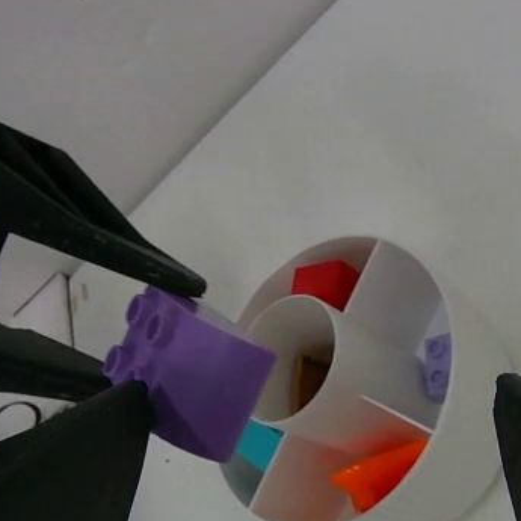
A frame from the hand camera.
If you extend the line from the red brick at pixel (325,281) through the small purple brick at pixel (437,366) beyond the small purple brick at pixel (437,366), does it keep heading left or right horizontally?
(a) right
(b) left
a
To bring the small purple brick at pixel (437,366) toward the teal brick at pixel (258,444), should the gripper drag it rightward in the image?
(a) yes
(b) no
b
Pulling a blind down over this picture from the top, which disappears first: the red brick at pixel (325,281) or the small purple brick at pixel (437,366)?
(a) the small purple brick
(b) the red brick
b
